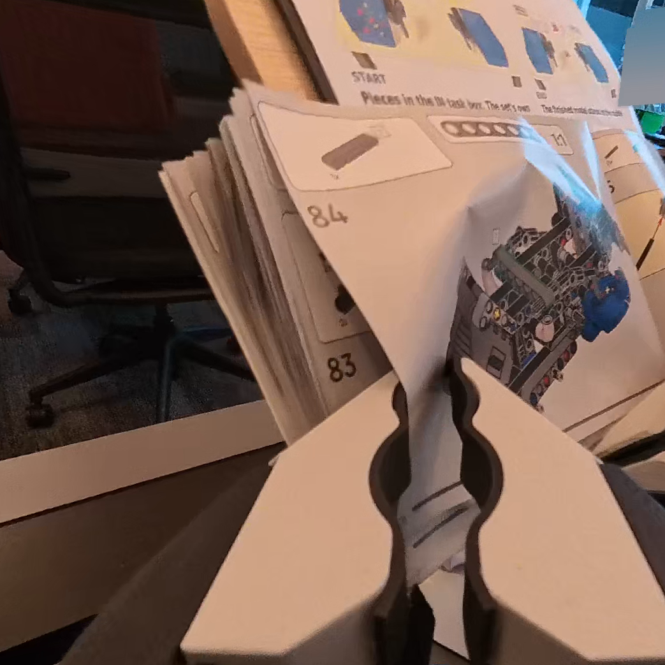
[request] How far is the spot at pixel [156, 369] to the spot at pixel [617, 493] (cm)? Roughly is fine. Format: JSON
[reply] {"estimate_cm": 182}
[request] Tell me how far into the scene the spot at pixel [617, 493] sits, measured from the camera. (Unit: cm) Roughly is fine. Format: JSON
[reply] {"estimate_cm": 8}
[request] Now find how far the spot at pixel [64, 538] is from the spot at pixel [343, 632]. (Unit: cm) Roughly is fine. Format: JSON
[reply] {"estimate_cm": 35}
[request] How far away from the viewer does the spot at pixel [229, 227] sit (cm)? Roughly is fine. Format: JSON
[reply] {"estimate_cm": 14}
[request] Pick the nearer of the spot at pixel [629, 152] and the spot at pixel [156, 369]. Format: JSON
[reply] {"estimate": "spot at pixel [629, 152]"}
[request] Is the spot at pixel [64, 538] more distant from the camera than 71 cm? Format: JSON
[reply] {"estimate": false}
